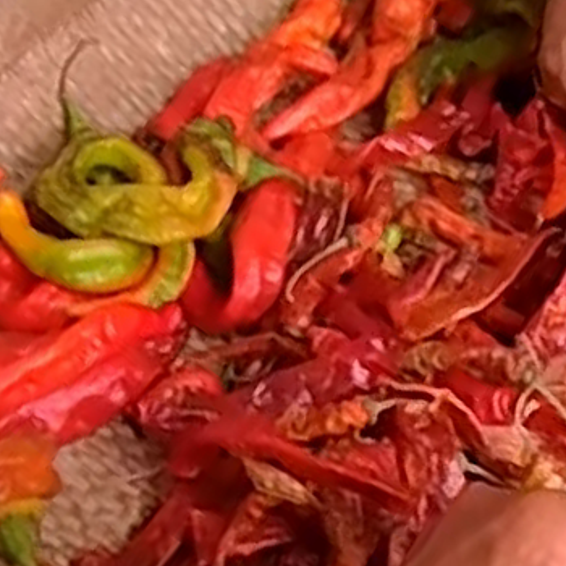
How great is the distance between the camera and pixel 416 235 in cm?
52.2

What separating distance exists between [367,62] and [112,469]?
0.860 feet

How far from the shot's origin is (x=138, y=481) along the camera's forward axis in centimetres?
44.7

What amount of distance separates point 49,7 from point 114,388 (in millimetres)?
204

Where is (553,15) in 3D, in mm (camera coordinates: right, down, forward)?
(136, -135, 530)

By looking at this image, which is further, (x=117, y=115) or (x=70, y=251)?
(x=117, y=115)

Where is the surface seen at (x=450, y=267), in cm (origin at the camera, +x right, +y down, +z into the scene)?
(7.7, -0.7, 49.0)

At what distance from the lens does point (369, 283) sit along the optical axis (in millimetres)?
477

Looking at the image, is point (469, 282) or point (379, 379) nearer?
point (379, 379)

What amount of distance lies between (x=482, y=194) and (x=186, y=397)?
0.203 meters

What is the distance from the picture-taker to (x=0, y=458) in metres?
0.396

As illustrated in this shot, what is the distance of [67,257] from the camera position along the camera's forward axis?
0.456 m

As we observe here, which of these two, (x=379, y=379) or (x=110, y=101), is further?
(x=110, y=101)

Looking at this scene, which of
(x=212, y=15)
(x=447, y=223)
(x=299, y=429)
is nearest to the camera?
(x=299, y=429)

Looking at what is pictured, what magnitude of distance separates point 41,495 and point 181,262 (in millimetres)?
128

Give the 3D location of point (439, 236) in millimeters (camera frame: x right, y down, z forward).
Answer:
(77, -23, 525)

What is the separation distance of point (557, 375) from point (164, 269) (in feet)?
0.585

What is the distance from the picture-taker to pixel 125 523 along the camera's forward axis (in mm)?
438

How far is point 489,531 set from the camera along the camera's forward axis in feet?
0.893

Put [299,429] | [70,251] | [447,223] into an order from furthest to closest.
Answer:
[447,223]
[70,251]
[299,429]

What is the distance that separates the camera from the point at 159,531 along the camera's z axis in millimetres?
412

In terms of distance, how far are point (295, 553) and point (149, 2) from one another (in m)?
0.316

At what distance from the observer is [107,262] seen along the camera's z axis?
0.461 meters
